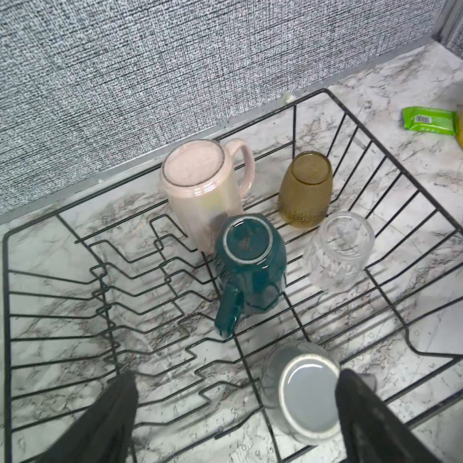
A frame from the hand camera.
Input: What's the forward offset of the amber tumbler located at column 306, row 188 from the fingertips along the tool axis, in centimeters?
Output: The amber tumbler located at column 306, row 188 is 23.7 cm ahead.
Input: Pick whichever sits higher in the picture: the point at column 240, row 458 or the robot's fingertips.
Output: The robot's fingertips are higher in the picture.
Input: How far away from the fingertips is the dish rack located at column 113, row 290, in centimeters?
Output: roughly 33.0 cm
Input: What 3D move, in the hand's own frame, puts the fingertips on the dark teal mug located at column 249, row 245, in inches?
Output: It's 0.7 in right, 1.0 in down and 5.6 in forward in the gripper's frame.
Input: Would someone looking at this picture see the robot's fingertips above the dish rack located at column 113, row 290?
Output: No.
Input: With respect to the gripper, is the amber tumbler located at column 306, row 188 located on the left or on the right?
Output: Right.
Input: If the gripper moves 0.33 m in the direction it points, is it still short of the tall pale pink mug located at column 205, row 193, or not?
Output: No
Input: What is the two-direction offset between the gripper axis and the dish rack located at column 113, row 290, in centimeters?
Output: The in-plane displacement from the gripper axis to the dish rack located at column 113, row 290 amounts to 17.1 cm left and 14.9 cm down.
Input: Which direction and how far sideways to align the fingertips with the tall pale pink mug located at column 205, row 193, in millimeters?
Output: Should be 26 mm left.
